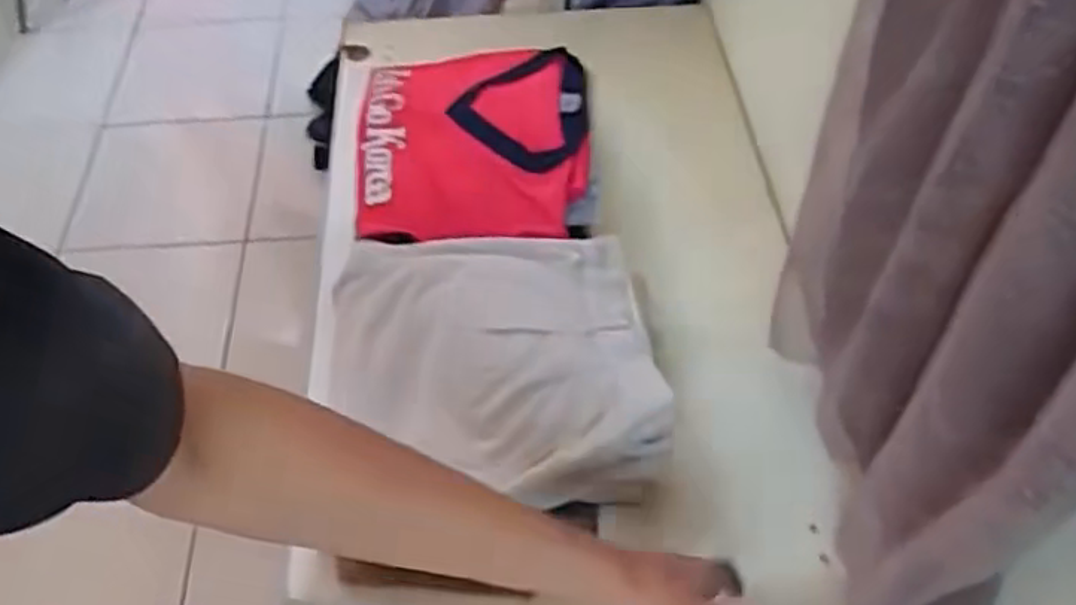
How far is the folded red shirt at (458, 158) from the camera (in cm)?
96.1
